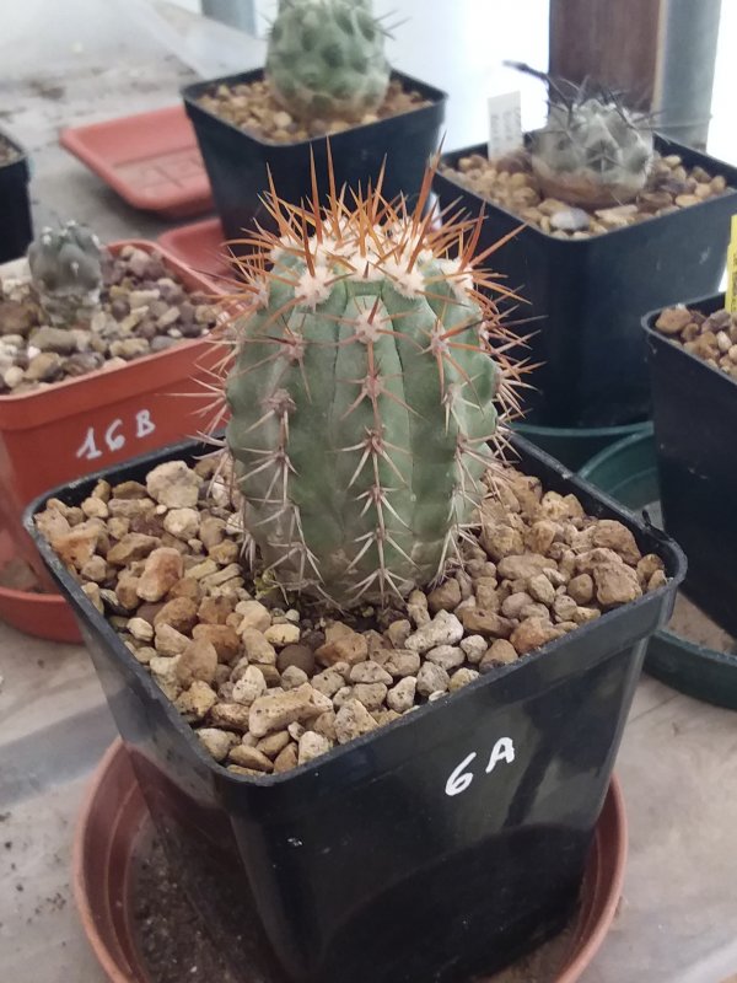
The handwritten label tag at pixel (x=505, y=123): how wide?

0.4 in

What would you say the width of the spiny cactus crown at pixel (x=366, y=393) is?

2.4 in

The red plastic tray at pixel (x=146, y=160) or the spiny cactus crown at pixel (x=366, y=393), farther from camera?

the red plastic tray

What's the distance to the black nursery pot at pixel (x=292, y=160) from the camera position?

21.9 in

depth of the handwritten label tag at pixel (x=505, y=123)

21.5 in

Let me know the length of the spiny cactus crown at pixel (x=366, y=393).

3.4 in

